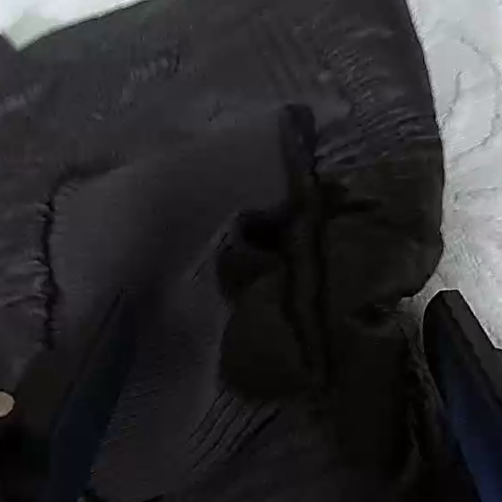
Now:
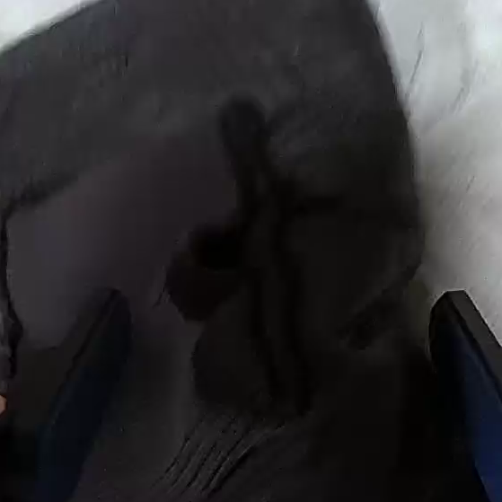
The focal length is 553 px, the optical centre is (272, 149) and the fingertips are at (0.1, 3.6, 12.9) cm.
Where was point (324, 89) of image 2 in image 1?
[373, 111]
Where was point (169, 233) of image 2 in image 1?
[214, 219]
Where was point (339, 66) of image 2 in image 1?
[388, 92]
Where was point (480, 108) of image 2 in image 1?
out of view
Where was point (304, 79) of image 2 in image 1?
[355, 100]
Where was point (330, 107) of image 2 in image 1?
[376, 128]
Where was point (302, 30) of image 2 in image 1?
[357, 56]
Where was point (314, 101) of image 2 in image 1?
[362, 120]
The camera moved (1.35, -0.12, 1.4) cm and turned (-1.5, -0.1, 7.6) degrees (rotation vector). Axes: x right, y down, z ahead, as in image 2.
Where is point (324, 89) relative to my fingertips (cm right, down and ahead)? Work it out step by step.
Match in image 1: (373, 111)
Lens distortion: small
With the camera's turn undone = (373, 111) rotated by (1.5, 0.1, -7.6) degrees = (367, 83)
Disparity in x = 367 - 324 = 43 px
Pixels from centre = 367 - 272 = 95 px
Depth = (focal length * move right - pixels from centre * move ahead) / disparity = (553 * 1.35 - 95 * 1.4) / 43 = (746.55 - 133) / 43 = 613.55 / 43 = 14.3 cm
Right of the camera = (x - centre x) * depth / focal length = (324 - 272) * 14.3 / 553 = 1.3 cm
Down from the camera = (y - centre y) * depth / focal length = (89 - 149) * 14.3 / 553 = -1.6 cm
Offset = (right, down, depth) - fingertips = (1.3, -1.6, 14.3) - (0.1, 3.6, 12.9) = (1.2, -5.2, 1.4) cm
Would closing now pinch that exact spot? no
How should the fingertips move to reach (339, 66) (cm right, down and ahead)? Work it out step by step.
Match in image 1: (388, 92)
Lens distortion: small
With the camera's turn undone = (388, 92) rotated by (1.5, 0.1, -7.6) degrees = (380, 62)
Disparity in x = 380 - 339 = 41 px
Pixels from centre = 380 - 272 = 108 px
Depth = (focal length * move right - pixels from centre * move ahead) / disparity = (553 * 1.35 - 108 * 1.4) / 41 = (746.55 - 151.2) / 41 = 595.35 / 41 = 14.5 cm
Right of the camera = (x - centre x) * depth / focal length = (339 - 272) * 14.5 / 553 = 1.8 cm
Down from the camera = (y - centre y) * depth / focal length = (66 - 149) * 14.5 / 553 = -2.2 cm
Offset = (right, down, depth) - fingertips = (1.8, -2.2, 14.5) - (0.1, 3.6, 12.9) = (1.7, -5.8, 1.6) cm
Would closing now pinch that exact spot? no
